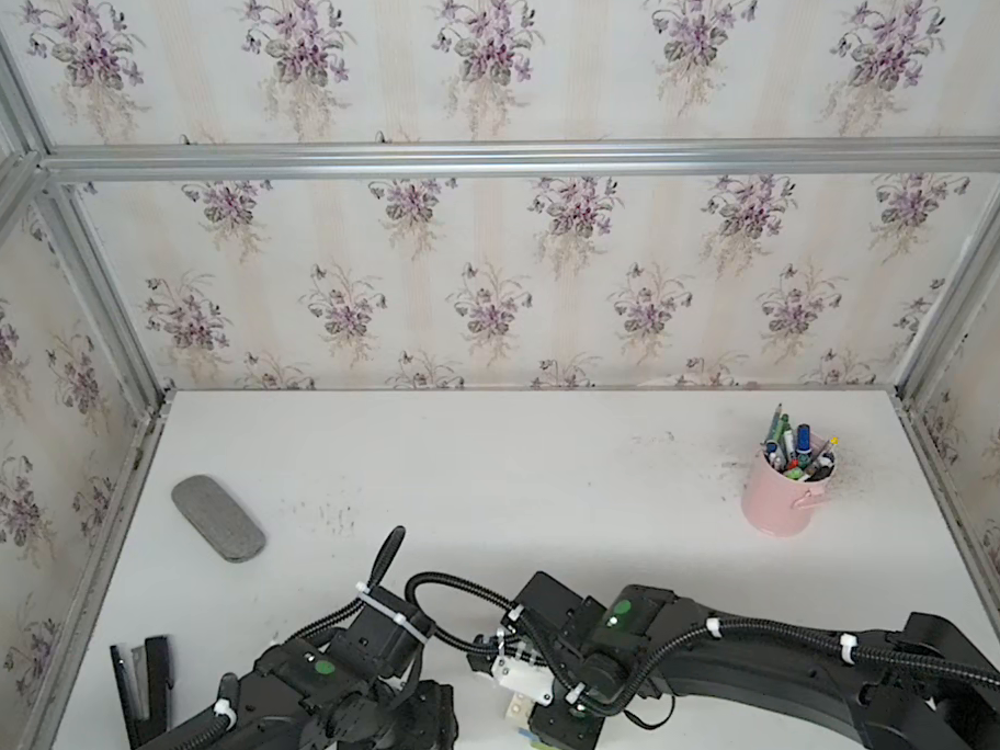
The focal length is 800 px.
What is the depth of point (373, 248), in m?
1.076
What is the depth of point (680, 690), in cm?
59.3
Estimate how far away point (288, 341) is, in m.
1.182
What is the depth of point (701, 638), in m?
0.580
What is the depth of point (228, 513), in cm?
104.1
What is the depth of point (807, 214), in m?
1.063
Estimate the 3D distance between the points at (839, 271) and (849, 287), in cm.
4.1
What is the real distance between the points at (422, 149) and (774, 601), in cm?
69.2
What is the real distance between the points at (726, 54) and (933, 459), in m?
0.669
